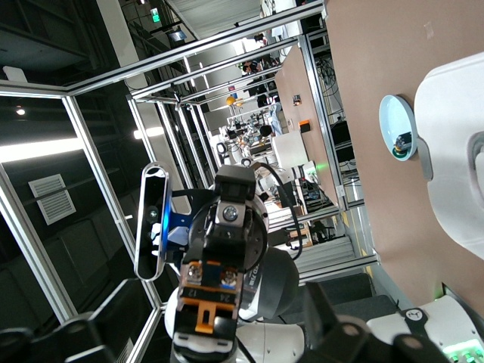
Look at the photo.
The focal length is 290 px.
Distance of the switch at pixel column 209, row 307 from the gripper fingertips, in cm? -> about 3.0 centimetres
